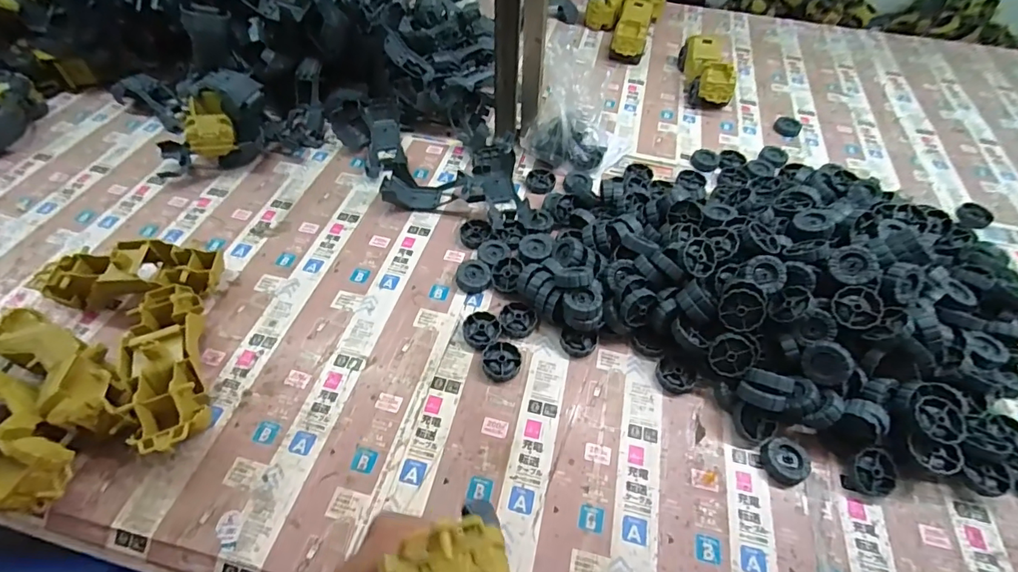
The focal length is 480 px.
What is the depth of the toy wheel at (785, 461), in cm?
42.3
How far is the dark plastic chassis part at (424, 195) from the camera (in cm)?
61.0
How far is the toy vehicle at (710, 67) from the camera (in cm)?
78.5
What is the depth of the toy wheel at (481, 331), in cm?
49.2
